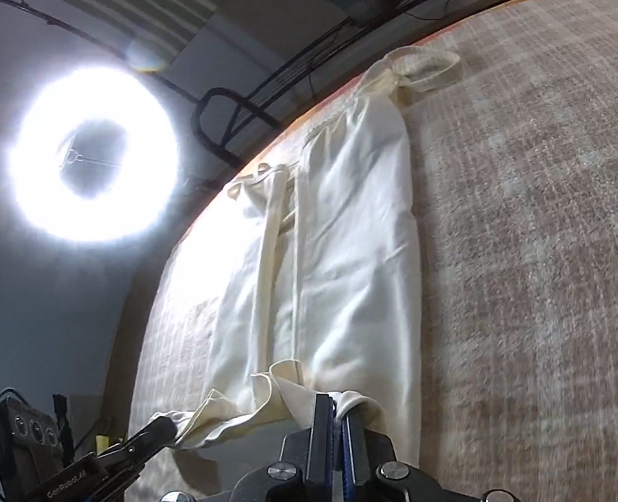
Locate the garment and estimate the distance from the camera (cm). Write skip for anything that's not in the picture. 355,238, 20.5 cm
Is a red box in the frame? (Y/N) N.
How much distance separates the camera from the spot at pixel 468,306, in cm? 13.1
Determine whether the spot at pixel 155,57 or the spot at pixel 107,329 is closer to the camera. spot at pixel 155,57
